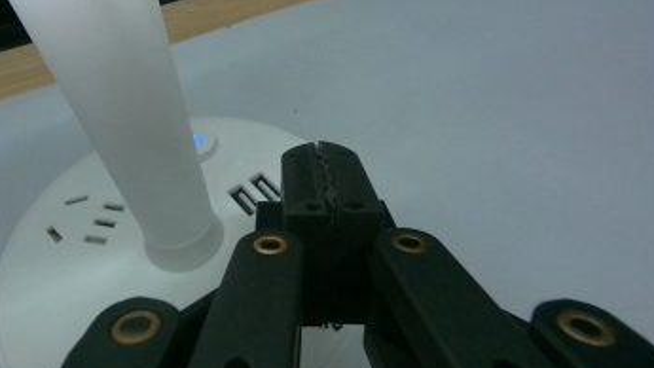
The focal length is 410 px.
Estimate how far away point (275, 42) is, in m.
0.258
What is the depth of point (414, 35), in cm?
25.6
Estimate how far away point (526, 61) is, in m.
0.233
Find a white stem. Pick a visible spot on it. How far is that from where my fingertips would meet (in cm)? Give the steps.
Where the fingertips would meet: at (311, 192), depth ≈ 11.4 cm
White stem: at (110, 80), depth ≈ 7.5 cm
Ahead = object depth − fingertip depth = 7.5 − 11.4 = -3.9 cm
Right of the fingertips ≈ -4.0 cm
Down from the fingertips ≈ -2.3 cm
Straight-line distance = √(ahead² + right² + down²) = √((-3.9)² + (-4.0)² + (-2.3)²) = 6.0 cm
